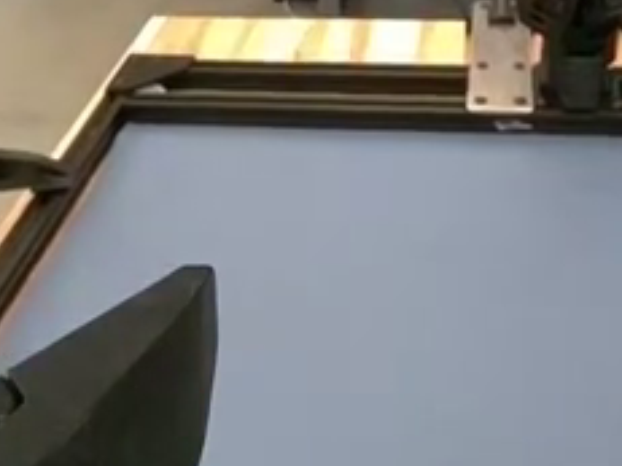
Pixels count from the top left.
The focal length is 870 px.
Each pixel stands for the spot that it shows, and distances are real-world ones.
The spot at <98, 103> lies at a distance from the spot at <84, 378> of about 64.8cm.
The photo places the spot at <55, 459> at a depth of 6.5cm.
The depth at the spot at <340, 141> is 66.2cm.
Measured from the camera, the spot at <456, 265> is 55.1cm away.
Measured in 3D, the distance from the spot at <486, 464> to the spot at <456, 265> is 14.3cm.
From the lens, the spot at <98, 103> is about 69.6cm away.
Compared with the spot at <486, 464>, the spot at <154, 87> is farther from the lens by 26.3cm.
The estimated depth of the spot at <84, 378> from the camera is 7.6cm.
